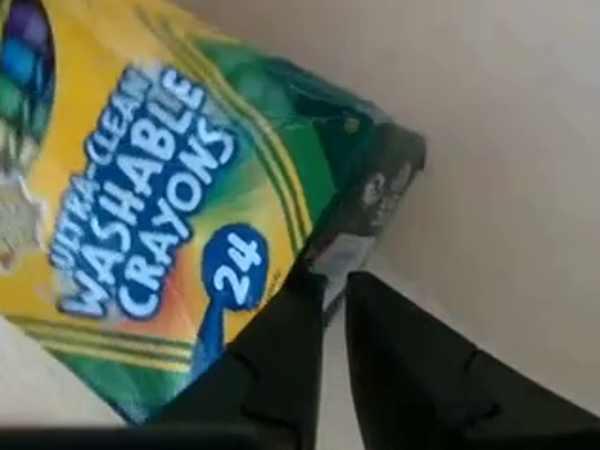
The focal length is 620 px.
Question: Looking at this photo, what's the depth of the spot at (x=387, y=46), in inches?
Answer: 5.4 inches

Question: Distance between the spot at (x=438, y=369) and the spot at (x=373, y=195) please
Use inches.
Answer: 1.9 inches

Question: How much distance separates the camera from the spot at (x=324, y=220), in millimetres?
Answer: 99 millimetres

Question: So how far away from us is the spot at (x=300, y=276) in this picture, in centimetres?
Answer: 10.0 centimetres

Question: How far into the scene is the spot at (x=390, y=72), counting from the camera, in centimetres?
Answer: 13.8 centimetres

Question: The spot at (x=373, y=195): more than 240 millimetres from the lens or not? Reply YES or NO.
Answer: NO

